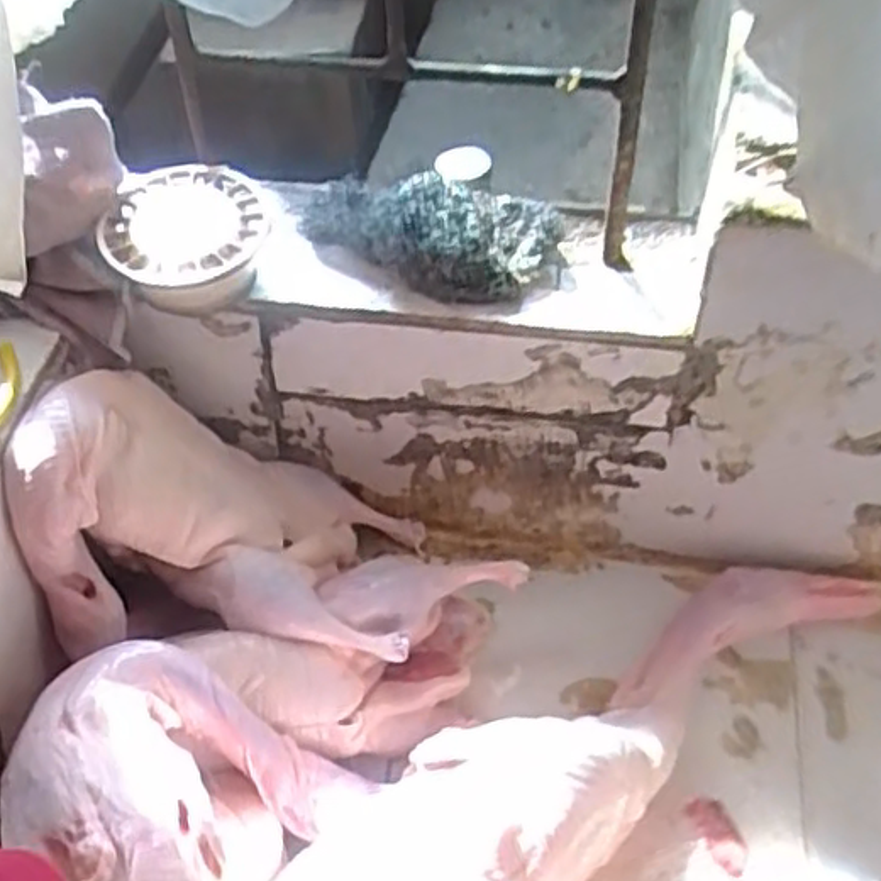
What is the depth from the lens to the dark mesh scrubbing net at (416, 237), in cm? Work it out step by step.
Edge pixels: (311, 195), (558, 267)
Real span across the view ≈ 15.0 cm
Apparent span = √((558 − 311)² + (267 − 195)²) = 257 px
Focal length ≈ 1010 px
Depth = focal length × real span / apparent span = 1010 × 15.0 / 257 = 58.9 cm
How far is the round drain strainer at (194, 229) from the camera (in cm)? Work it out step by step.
Edge pixels: (95, 232), (270, 232)
Real span across the view ≈ 10.1 cm
Apparent span = 270 − 95 = 175 px
Depth = focal length × real span / apparent span = 1010 × 10.1 / 175 = 58.3 cm
